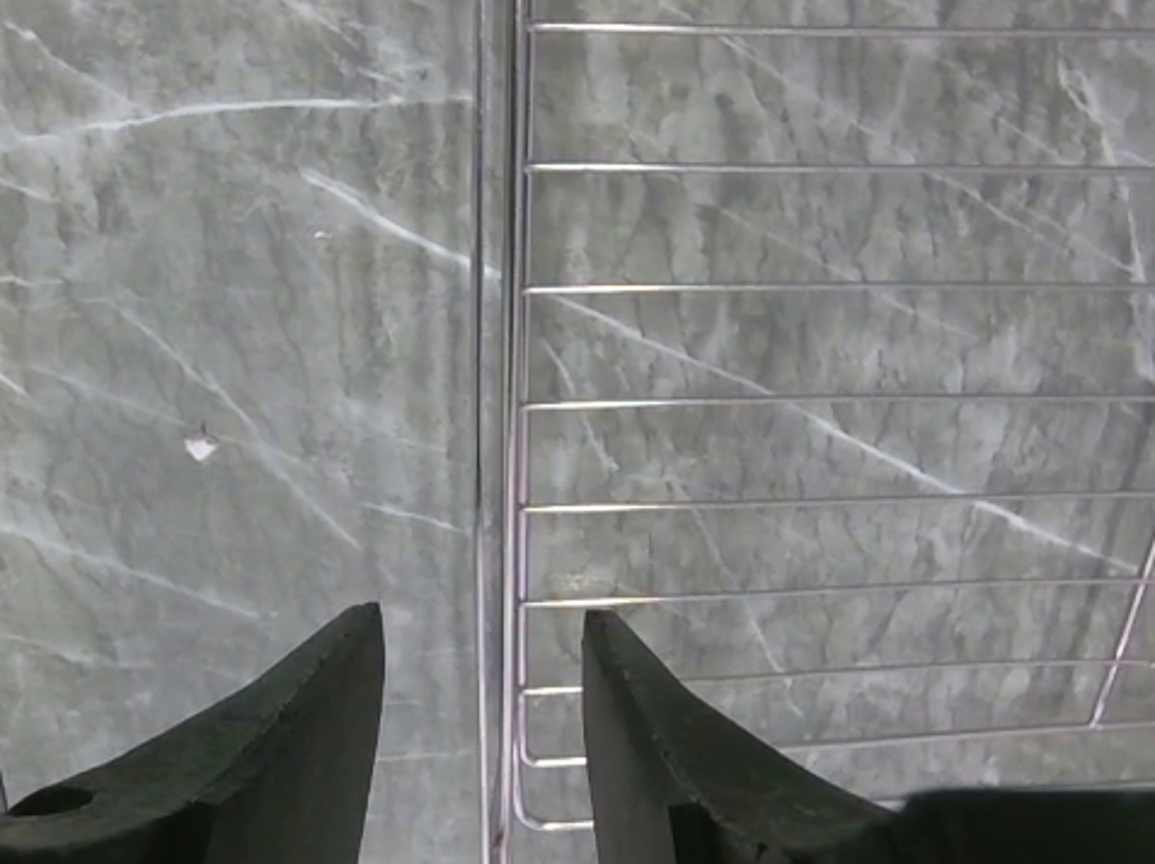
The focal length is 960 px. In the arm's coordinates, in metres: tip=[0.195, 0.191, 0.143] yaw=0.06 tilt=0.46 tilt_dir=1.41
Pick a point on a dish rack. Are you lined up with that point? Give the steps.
Dish rack: at (926, 509)
Going straight down, the gripper lands at: (448, 378)
Error right in the image ≈ 0.152 m
Error up in the image ≈ -0.049 m
Image right, in the arm's axes = (cos(yaw), sin(yaw)) = (cos(0.06), sin(0.06)) = (0.998, 0.060)
Image up, in the arm's axes = (-sin(yaw), cos(yaw)) = (-0.060, 0.998)
Move = error right × image right + error up × image up = 0.152 × (0.998, 0.060) + (-0.049) × (-0.060, 0.998) = (0.155, -0.040) m
New position = tip + move = (0.195, 0.191) + (0.155, -0.040) = (0.350, 0.151) m
Length of the move = √(0.155² + (-0.040)²) = 0.160 m
Lined up (within 0.02 m)? 0.160 ≥ 0.02, so no
